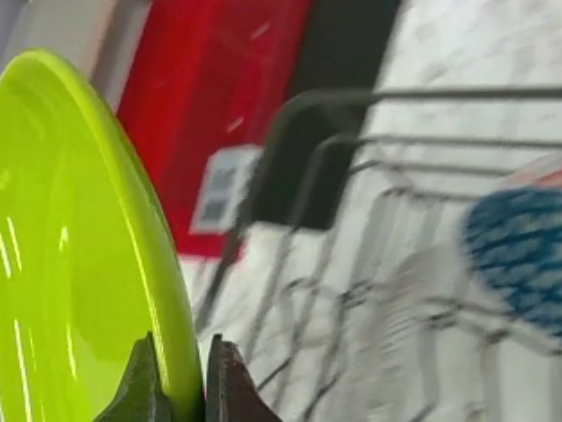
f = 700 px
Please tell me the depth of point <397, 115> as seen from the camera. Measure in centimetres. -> Roughly 50.4 centimetres from the viewpoint.
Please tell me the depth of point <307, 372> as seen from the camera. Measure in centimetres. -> Roughly 47.2 centimetres from the viewpoint.
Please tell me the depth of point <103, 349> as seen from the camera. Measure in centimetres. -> Roughly 19.2 centimetres from the viewpoint.
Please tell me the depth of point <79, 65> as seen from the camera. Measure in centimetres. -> Roughly 70.3 centimetres from the viewpoint.
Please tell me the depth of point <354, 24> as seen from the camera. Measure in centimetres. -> Roughly 56.3 centimetres from the viewpoint.
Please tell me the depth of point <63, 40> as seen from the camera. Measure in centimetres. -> Roughly 74.8 centimetres from the viewpoint.
